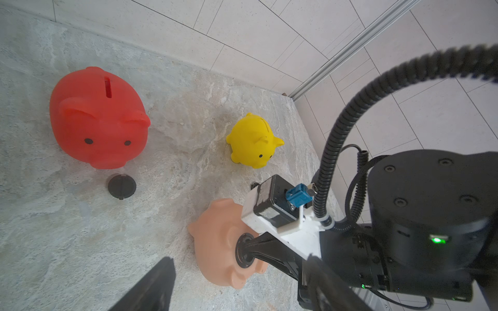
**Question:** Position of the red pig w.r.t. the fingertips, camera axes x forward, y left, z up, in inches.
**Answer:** (3.8, 6.2, 3.8)

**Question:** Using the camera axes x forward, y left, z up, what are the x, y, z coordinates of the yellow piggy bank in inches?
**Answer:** (14.7, -0.9, 1.8)

